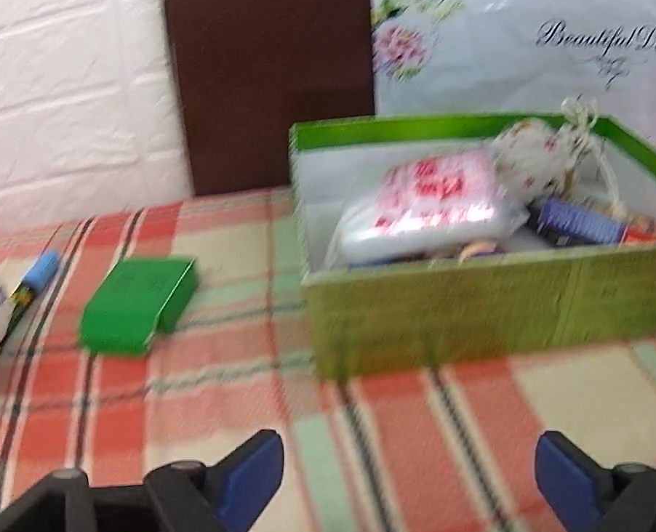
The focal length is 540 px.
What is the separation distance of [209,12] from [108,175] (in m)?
0.175

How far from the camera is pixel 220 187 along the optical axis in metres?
0.485

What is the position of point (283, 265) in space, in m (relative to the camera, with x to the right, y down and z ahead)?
(-0.031, -0.001, 0.372)

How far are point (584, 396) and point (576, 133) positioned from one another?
0.214 meters

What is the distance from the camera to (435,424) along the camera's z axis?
25.1 centimetres

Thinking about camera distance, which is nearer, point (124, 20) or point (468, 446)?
point (468, 446)

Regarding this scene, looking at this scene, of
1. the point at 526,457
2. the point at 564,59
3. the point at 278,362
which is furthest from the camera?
the point at 564,59

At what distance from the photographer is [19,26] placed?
38.6 centimetres

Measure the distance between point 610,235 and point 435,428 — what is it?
0.622ft

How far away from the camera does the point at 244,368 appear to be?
0.961ft

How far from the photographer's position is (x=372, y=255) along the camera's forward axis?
314mm

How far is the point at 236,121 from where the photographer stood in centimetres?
45.5

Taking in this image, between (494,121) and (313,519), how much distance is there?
0.334 m

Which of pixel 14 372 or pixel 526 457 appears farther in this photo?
pixel 14 372

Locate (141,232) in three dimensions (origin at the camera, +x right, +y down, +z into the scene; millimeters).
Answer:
(-156, -29, 435)

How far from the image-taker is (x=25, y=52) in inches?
15.73

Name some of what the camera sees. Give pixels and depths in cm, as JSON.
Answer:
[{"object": "floral plastic bag", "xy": [566, 41], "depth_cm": 44.5}, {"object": "open green box", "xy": [523, 303], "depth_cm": 25.9}, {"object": "blue-capped marker", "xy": [32, 281], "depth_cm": 36.3}, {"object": "floral drawstring pouch", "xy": [537, 158], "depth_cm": 35.0}, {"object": "blue tube", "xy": [574, 223], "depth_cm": 34.4}, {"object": "small green box", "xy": [137, 303], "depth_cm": 31.8}]

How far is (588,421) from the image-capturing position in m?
0.242
